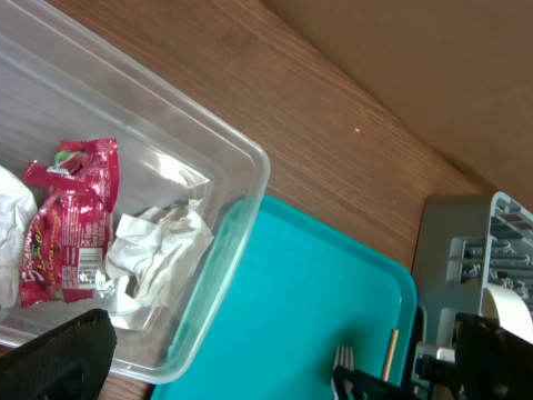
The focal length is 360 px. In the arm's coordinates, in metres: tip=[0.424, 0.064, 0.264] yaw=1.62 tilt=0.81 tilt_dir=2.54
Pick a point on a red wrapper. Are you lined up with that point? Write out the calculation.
Red wrapper: at (69, 235)
Where the gripper would land if lowered straight down: (127, 278)
Gap right in the image: about -0.044 m
Gap up in the image: about 0.034 m
Image right, in the arm's axes = (cos(yaw), sin(yaw)) = (cos(1.62), sin(1.62)) = (-0.049, 0.999)
Image up, in the arm's axes = (-sin(yaw), cos(yaw)) = (-0.999, -0.049)
Move = gap right * image right + gap up * image up = -0.044 * (-0.049, 0.999) + 0.034 * (-0.999, -0.049) = (-0.032, -0.046) m
New position = tip + move = (0.424, 0.064) + (-0.032, -0.046) = (0.392, 0.018) m
Distance to move = sqrt((-0.032)^2 + (-0.046)^2) = 0.056 m
Lined up (within 0.02 m)? 0.056 >= 0.02, so no
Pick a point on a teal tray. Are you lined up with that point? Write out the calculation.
Teal tray: at (321, 293)
Where the gripper would land if lowered straight down: (127, 278)
Gap right in the image: about 0.220 m
Gap up in the image: about -0.025 m
Image right, in the arm's axes = (cos(yaw), sin(yaw)) = (cos(1.62), sin(1.62)) = (-0.049, 0.999)
Image up, in the arm's axes = (-sin(yaw), cos(yaw)) = (-0.999, -0.049)
Move = gap right * image right + gap up * image up = 0.220 * (-0.049, 0.999) + (-0.025) * (-0.999, -0.049) = (0.014, 0.221) m
New position = tip + move = (0.424, 0.064) + (0.014, 0.221) = (0.438, 0.285) m
Distance to move = sqrt(0.014^2 + 0.221^2) = 0.221 m
Lined up (within 0.02 m)? 0.221 >= 0.02, so no
